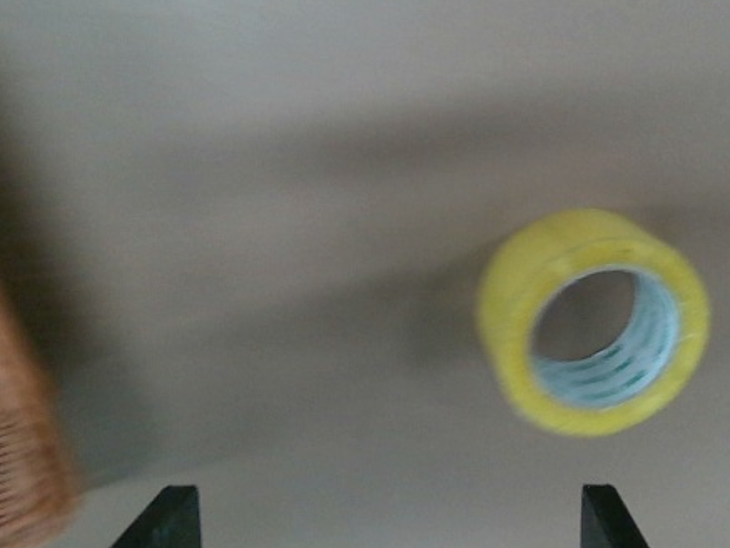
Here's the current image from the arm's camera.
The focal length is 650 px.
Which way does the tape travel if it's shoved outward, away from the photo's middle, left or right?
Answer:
right
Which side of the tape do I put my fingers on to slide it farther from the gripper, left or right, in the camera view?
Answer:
left
